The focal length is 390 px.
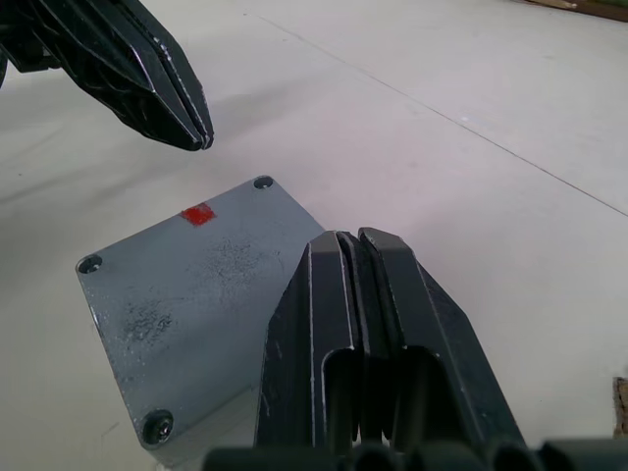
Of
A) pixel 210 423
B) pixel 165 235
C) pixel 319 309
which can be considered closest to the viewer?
pixel 319 309

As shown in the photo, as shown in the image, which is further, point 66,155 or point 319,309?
point 66,155

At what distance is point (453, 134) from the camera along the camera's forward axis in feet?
0.817

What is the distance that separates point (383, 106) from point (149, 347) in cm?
23.2

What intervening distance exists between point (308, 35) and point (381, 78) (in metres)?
0.110

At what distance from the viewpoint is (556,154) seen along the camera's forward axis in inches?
9.19

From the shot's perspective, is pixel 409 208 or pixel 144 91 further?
pixel 409 208

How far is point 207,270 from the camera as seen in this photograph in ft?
0.378

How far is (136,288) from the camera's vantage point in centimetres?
11.2

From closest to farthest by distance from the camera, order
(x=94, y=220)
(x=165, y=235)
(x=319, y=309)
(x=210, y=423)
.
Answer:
(x=319, y=309), (x=210, y=423), (x=165, y=235), (x=94, y=220)

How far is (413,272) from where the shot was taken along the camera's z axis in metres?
0.069

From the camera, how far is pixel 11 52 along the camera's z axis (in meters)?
0.126

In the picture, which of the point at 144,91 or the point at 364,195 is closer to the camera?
the point at 144,91

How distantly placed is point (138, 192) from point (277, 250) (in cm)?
13.1

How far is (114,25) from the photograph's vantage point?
0.349ft

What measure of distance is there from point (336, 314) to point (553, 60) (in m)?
0.366

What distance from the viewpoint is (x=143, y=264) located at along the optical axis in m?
0.118

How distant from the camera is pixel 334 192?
0.684 feet

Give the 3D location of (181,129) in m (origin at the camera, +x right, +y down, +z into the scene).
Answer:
(-0.039, -0.030, 0.111)

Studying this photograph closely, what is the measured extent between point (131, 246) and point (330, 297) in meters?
0.085

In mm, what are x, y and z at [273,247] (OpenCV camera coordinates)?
(-13, 5, 120)

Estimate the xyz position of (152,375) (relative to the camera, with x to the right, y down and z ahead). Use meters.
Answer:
(-0.040, 0.035, 0.094)

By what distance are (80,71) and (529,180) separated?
219 millimetres
